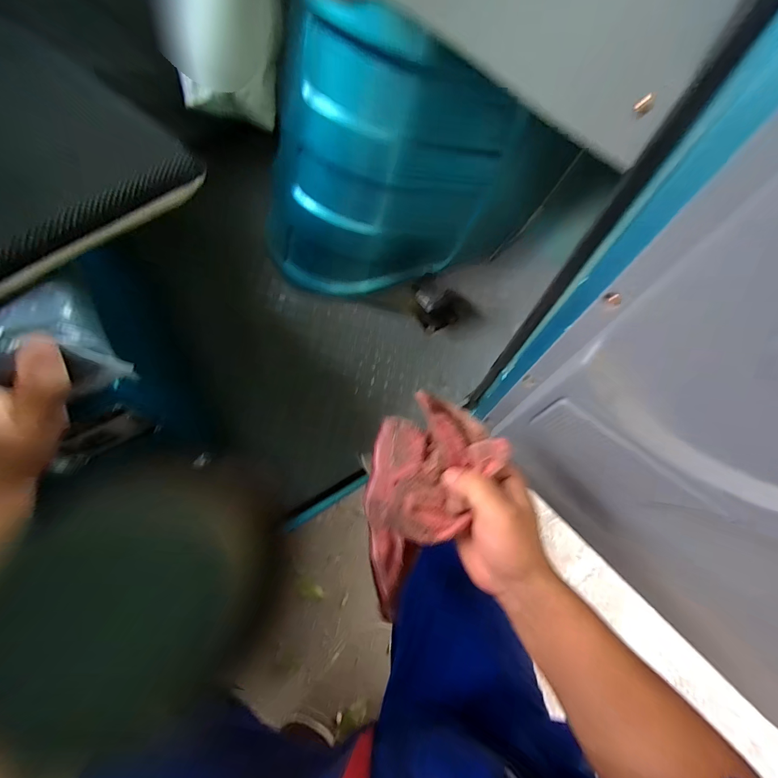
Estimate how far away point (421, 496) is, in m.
0.264
